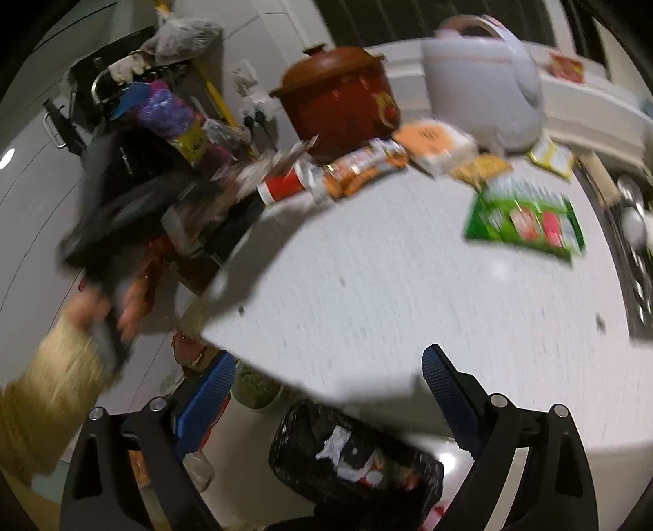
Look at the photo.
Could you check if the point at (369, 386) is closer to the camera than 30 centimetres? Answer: Yep.
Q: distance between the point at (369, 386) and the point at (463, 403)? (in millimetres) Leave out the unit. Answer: 110
